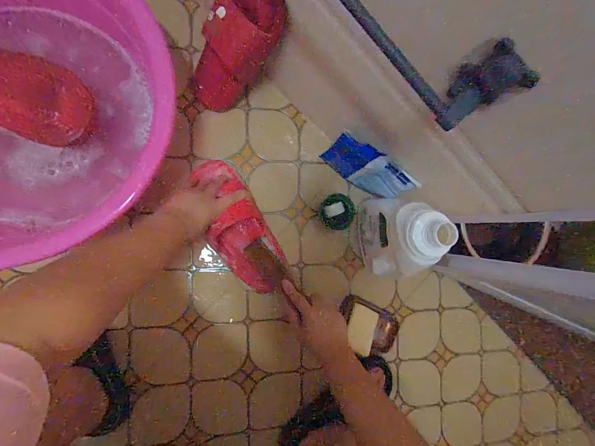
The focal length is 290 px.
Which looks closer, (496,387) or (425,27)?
(425,27)

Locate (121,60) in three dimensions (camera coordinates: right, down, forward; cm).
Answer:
(-29.2, -26.8, 48.5)

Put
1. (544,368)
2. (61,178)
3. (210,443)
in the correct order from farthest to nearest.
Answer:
(544,368) → (210,443) → (61,178)

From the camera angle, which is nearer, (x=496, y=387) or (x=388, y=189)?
(x=388, y=189)

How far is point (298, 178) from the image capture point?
0.58 meters

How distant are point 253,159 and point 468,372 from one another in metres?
0.66

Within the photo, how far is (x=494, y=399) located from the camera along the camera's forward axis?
643 mm

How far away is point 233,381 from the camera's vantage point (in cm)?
56.5

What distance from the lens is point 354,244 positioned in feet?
1.93

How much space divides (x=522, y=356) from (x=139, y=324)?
800 mm

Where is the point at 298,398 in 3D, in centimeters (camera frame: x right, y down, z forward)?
(0.2, 33.7, 56.0)

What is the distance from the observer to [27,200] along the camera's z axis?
0.46 m

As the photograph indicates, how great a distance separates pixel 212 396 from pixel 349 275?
351 millimetres

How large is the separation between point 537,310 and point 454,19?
574mm

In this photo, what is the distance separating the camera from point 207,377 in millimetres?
558

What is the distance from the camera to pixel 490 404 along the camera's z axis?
2.107ft

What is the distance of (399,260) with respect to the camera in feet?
1.52

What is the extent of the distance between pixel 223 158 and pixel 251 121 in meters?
0.10

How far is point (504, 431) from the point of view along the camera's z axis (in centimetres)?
64.8

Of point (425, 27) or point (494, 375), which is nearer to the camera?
point (425, 27)

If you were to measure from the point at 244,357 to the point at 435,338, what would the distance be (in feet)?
1.35

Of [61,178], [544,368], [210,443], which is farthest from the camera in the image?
[544,368]

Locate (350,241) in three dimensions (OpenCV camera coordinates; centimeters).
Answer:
(10.7, 3.6, 58.7)
